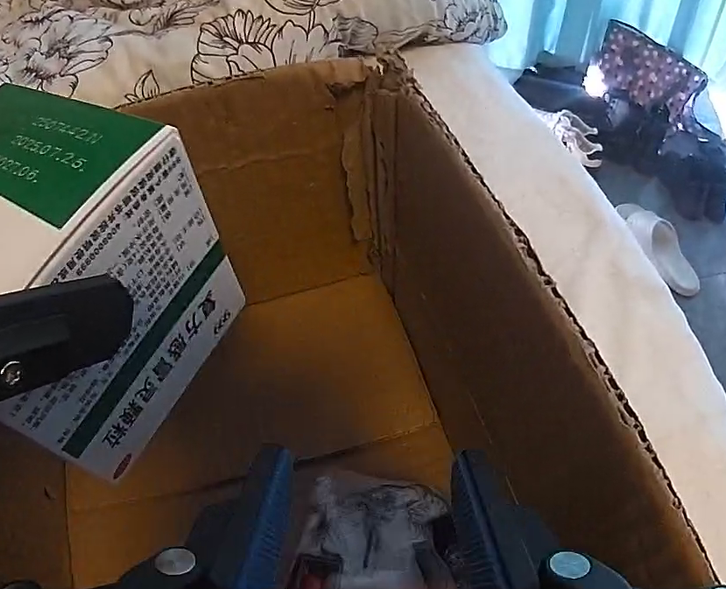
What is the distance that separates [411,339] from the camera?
0.962ft

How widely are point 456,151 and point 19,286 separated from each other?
0.14 m

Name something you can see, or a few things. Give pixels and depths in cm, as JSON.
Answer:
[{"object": "open brown corrugated cardboard carton", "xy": [514, 312], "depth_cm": 15.9}]

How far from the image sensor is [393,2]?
0.43 meters

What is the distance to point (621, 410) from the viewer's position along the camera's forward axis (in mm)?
118

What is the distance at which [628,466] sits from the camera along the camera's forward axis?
0.372 feet

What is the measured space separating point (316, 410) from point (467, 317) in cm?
11.0

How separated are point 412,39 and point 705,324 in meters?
0.99

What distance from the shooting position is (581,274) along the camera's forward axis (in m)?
0.34

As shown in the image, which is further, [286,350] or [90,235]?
[286,350]

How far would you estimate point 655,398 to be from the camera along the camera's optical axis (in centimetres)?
28.4

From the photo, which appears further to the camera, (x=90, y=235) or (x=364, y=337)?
(x=364, y=337)

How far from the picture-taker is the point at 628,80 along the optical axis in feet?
4.77

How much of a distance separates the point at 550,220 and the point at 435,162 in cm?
20.4

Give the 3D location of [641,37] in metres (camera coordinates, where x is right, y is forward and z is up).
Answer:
(0.885, 1.433, 0.840)

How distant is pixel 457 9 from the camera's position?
18.97 inches

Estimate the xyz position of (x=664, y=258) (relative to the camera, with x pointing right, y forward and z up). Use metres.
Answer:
(0.722, 1.157, 0.094)

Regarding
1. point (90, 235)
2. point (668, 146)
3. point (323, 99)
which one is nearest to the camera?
point (90, 235)
